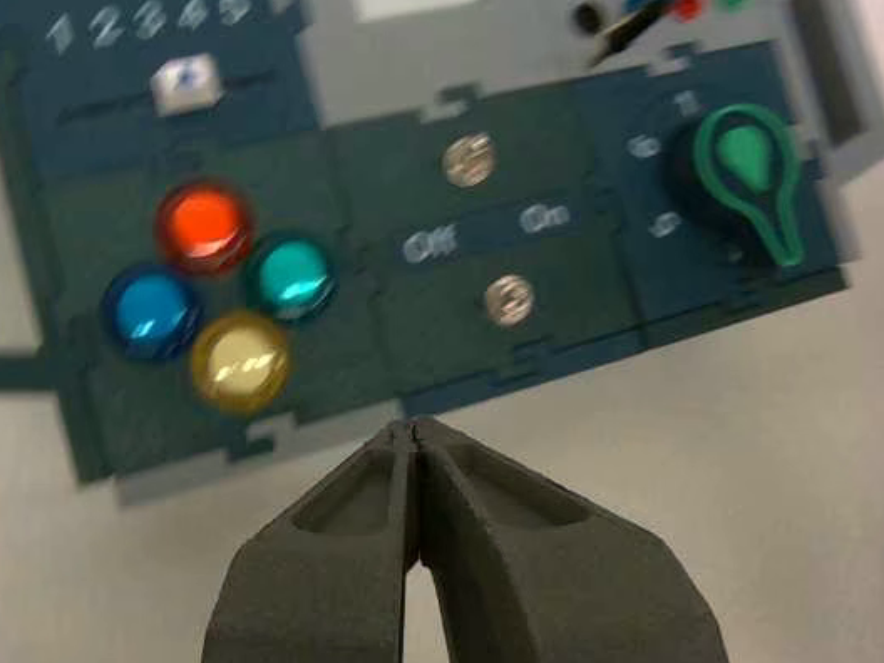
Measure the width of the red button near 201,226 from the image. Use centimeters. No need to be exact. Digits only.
3
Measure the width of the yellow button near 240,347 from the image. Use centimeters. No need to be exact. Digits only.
3
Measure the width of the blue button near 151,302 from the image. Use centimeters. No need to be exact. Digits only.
3
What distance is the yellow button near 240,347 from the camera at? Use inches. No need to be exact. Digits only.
9
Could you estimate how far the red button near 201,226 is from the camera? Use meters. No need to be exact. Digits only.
0.24
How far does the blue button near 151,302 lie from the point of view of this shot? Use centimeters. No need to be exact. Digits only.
23
